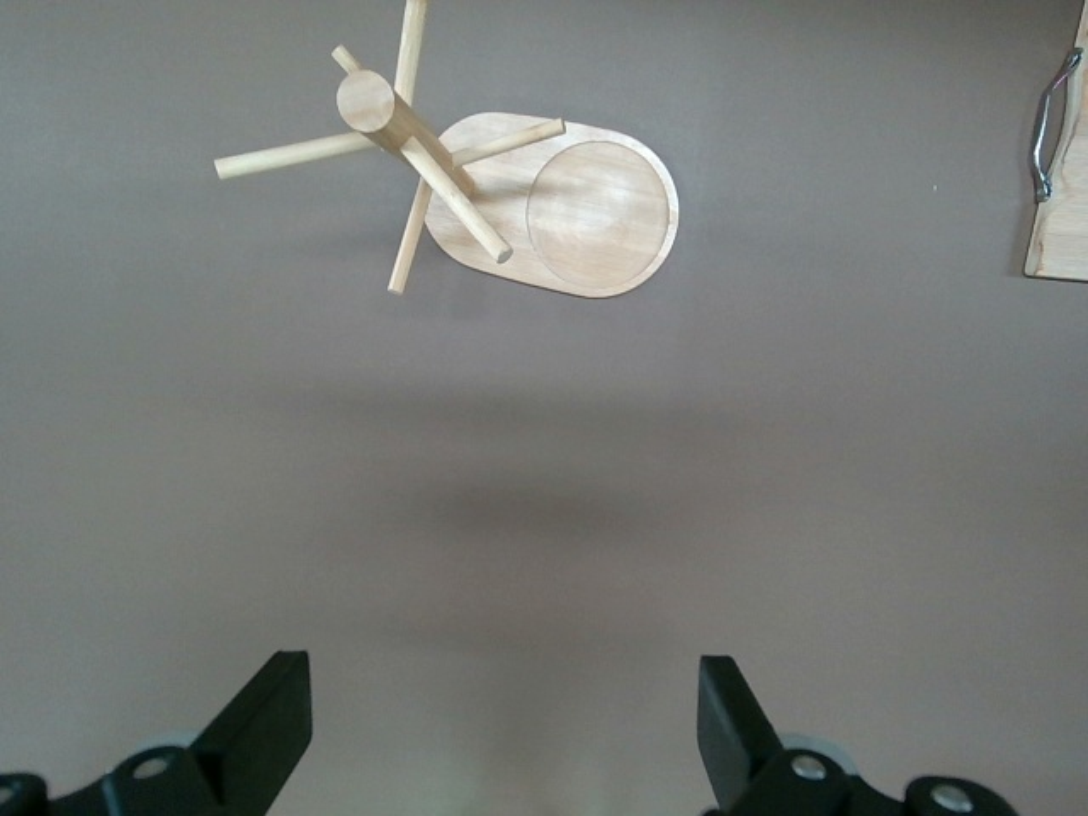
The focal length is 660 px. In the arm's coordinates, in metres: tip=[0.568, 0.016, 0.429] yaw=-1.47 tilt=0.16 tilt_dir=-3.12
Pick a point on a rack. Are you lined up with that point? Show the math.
Rack: at (587, 213)
Going straight down, the gripper lands at: (543, 367)
Gap right in the image ≈ 0.039 m
Gap up in the image ≈ 0.129 m
Image right, in the arm's axes = (cos(yaw), sin(yaw)) = (cos(-1.47), sin(-1.47)) = (0.101, -0.995)
Image up, in the arm's axes = (-sin(yaw), cos(yaw)) = (0.995, 0.101)
Move = gap right × image right + gap up × image up = 0.039 × (0.101, -0.995) + 0.129 × (0.995, 0.101) = (0.132, -0.026) m
Target = tip + move = (0.568, 0.016) + (0.132, -0.026) = (0.700, -0.010) m
Distance to move = √(0.132² + (-0.026)²) = 0.135 m
Lined up (within 0.02 m)? 0.135 ≥ 0.02, so no
